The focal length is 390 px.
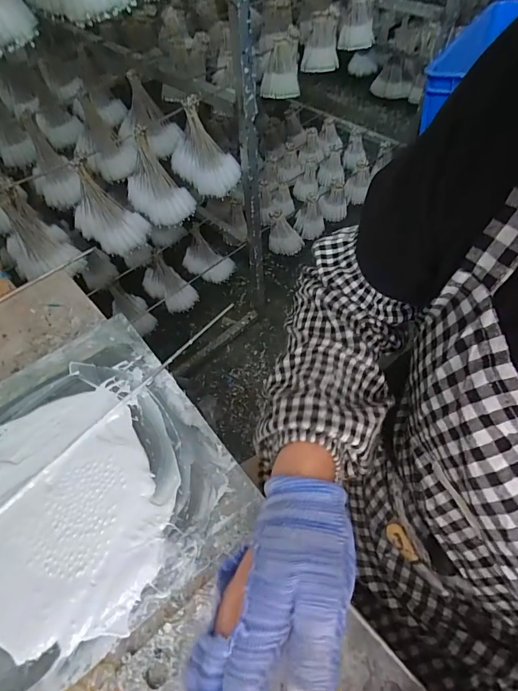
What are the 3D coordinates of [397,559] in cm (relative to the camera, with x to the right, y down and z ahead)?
(15.3, 23.7, 43.2)

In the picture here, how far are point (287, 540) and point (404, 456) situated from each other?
0.737ft

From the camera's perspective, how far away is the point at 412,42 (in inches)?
69.57

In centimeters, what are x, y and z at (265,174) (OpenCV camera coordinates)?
(2.3, -61.6, 141.6)

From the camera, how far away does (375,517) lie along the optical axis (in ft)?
1.466

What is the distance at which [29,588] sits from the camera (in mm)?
377

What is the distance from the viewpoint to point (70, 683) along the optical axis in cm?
33.7

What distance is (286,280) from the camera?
151.8 cm

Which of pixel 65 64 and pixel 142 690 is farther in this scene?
pixel 65 64

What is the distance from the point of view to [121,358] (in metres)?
0.525

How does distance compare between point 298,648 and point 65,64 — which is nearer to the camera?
point 298,648

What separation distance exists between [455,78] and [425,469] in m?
0.889

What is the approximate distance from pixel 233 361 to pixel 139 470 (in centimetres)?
87.7

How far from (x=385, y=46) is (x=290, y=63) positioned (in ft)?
4.049

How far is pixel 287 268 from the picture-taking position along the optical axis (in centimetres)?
153.5

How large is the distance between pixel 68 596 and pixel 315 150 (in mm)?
1511

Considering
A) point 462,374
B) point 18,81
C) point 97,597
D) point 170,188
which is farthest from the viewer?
point 18,81

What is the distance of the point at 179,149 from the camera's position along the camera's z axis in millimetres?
986

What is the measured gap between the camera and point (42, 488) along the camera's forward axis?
1.406 feet

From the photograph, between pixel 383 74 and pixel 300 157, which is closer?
pixel 300 157

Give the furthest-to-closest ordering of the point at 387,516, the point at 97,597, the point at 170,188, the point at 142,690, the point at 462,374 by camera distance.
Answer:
1. the point at 170,188
2. the point at 387,516
3. the point at 97,597
4. the point at 142,690
5. the point at 462,374

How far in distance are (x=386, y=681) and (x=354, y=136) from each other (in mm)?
1489

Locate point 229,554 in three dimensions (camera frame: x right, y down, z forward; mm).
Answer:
(-30, 209, 390)
